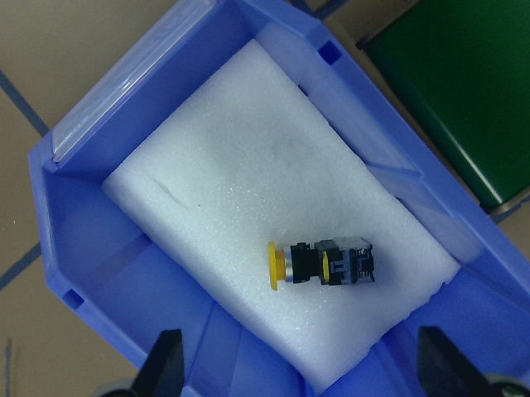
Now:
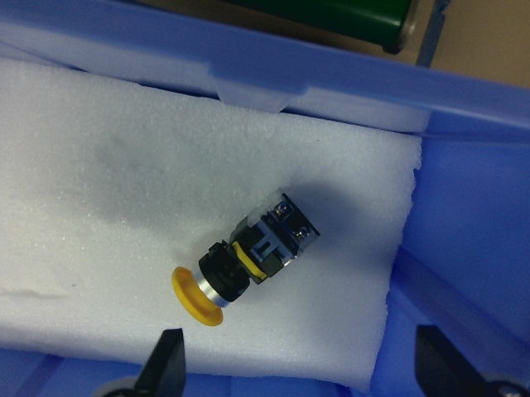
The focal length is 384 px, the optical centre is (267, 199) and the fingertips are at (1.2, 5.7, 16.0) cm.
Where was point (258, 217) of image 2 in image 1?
[348, 248]
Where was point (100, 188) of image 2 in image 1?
[260, 162]
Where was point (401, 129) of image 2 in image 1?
[453, 253]
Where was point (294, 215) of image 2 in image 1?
[367, 260]
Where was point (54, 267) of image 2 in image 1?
[196, 187]
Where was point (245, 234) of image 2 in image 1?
[334, 251]
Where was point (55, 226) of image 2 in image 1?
[217, 164]
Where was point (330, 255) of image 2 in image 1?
[360, 297]
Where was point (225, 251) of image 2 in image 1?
[316, 252]
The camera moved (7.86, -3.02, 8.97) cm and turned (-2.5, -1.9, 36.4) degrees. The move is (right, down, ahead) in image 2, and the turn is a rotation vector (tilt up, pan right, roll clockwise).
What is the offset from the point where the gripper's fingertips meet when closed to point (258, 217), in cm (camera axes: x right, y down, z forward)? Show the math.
Same point in image 1: (348, 248)
Lens distortion: small
Without the rotation = (348, 248) rotated by (2.5, 1.9, -36.4) degrees = (369, 171)
Shift in x = 369 − 258 = 111 px
Pixels from centre = 369 − 267 = 102 px
Depth = (focal length × move right − pixels from centre × move ahead) ÷ shift = (384 × 7.86 − 102 × 8.97) ÷ 111 = (3018.24 − 914.94) ÷ 111 = 2103.3 ÷ 111 = 18.9 cm
Right of the camera = (x − centre x) × depth ÷ focal length = (258 − 267) × 18.9 ÷ 384 = -0.4 cm
Down from the camera = (y − centre y) × depth ÷ focal length = (217 − 199) × 18.9 ÷ 384 = 0.9 cm
Offset = (right, down, depth) − fingertips = (-0.4, 0.9, 18.9) − (1.2, 5.7, 16.0) = (-1.6, -4.8, 2.9) cm
Between the fingers? no
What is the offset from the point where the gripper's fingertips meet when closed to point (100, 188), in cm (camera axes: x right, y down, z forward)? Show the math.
Same point in image 1: (260, 162)
Lens distortion: small
Without the rotation = (260, 162) rotated by (2.5, 1.9, -36.4) degrees = (246, 154)
Shift in x = 246 − 100 = 146 px
Pixels from centre = 246 − 267 = -21 px
Depth = (focal length × move right − pixels from centre × move ahead) ÷ shift = (384 × 7.86 − (-21) × 8.97) ÷ 146 = (3018.24 − (-188.37)) ÷ 146 = 3206.61 ÷ 146 = 22.0 cm
Right of the camera = (x − centre x) × depth ÷ focal length = (100 − 267) × 22.0 ÷ 384 = -9.6 cm
Down from the camera = (y − centre y) × depth ÷ focal length = (188 − 199) × 22.0 ÷ 384 = -0.6 cm
Offset = (right, down, depth) − fingertips = (-9.6, -0.6, 22.0) − (1.2, 5.7, 16.0) = (-10.8, -6.3, 6.0) cm
Between the fingers? no
